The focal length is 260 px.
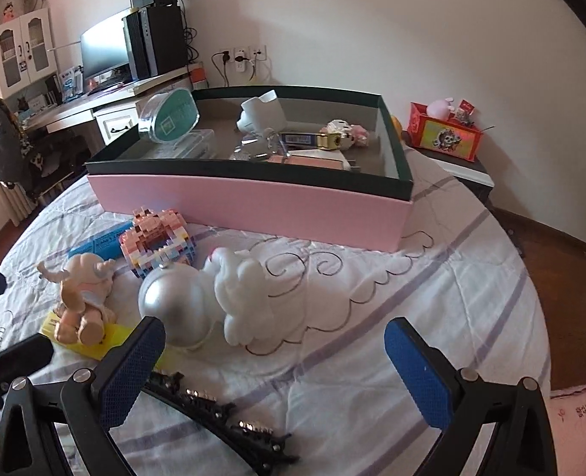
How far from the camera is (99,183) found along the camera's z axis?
0.191 meters

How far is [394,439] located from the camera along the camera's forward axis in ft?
0.294

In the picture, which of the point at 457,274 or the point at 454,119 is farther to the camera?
the point at 454,119

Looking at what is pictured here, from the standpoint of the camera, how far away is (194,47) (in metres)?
1.041

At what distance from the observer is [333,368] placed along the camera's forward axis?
0.392ft

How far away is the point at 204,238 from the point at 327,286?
0.097 m

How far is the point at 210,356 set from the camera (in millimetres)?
123

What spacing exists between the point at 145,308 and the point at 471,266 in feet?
0.697

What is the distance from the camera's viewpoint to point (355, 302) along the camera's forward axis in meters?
0.148

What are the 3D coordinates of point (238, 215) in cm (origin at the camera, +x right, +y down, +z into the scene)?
(-3.9, -1.6, 18.4)

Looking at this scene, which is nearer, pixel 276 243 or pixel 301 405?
pixel 301 405

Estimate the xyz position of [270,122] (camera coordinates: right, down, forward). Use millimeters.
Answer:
(-24, -133, 282)

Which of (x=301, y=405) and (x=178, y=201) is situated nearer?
(x=301, y=405)

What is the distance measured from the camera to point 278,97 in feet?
1.069

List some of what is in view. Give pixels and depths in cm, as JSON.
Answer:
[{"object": "black hair clip", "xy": [222, 418], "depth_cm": 9.5}]

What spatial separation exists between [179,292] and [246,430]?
71mm

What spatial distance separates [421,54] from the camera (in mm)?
872

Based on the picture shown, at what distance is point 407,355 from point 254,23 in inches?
54.29
